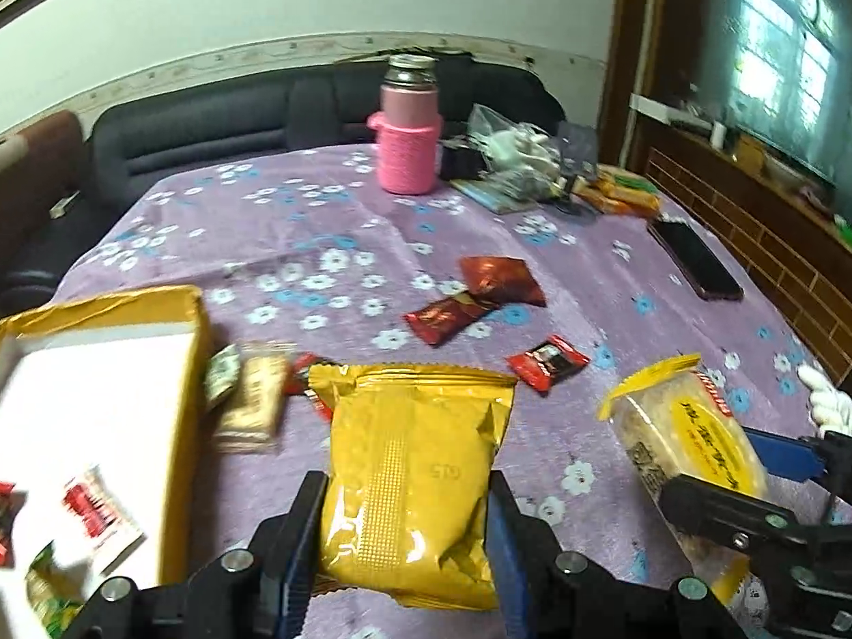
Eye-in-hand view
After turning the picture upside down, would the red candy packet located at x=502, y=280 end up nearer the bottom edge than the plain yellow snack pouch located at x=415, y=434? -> yes
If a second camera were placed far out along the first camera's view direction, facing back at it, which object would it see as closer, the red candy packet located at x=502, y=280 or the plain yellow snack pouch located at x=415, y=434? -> the red candy packet
